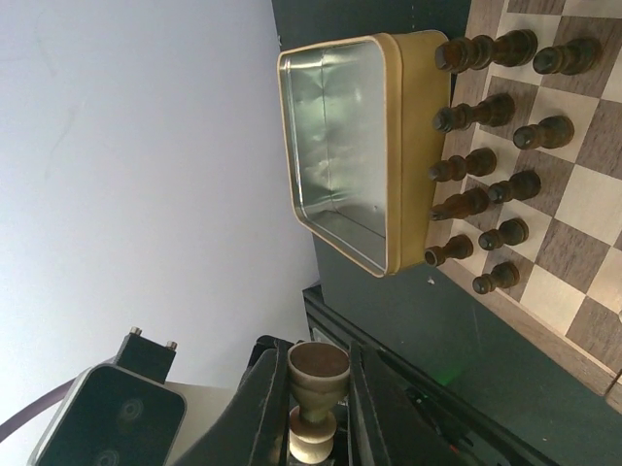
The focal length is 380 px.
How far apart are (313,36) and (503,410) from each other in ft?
1.337

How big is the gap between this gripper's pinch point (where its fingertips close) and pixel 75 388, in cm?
10.2

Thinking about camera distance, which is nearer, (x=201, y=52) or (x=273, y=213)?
(x=201, y=52)

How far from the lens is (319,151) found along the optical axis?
437 mm

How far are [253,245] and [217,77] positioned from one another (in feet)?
0.841

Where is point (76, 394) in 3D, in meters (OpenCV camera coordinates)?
(-0.083, 0.058, 0.135)

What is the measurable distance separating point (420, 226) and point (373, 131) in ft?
0.388

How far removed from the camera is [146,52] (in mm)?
505

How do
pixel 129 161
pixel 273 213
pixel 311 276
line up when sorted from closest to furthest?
1. pixel 129 161
2. pixel 273 213
3. pixel 311 276

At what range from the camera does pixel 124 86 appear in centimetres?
50.2

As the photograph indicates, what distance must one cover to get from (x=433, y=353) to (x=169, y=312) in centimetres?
39.1

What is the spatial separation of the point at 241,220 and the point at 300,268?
13.4 centimetres

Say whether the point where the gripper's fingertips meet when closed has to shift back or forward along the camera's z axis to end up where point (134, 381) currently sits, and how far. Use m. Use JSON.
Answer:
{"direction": "forward", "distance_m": 0.052}

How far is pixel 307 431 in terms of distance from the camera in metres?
0.089

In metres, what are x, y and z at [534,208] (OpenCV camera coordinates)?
(0.125, -0.014, 0.208)

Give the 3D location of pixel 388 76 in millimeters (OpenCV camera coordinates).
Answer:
(52, -101, 241)

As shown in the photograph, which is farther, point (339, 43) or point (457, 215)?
point (339, 43)

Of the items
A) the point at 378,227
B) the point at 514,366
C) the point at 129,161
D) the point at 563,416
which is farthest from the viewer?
the point at 129,161

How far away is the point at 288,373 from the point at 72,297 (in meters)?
0.543

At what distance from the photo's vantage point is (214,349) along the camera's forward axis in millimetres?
615

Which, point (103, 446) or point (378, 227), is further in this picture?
point (378, 227)

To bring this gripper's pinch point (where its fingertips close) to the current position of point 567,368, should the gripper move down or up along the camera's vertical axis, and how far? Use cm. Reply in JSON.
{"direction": "down", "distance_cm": 4.3}

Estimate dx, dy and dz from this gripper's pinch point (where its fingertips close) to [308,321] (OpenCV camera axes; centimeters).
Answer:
(0.0, 12.2, 57.8)

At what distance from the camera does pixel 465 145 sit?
240 mm

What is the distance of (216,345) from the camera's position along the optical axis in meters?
0.615

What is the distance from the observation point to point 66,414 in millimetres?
131

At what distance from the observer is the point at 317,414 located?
0.087 meters
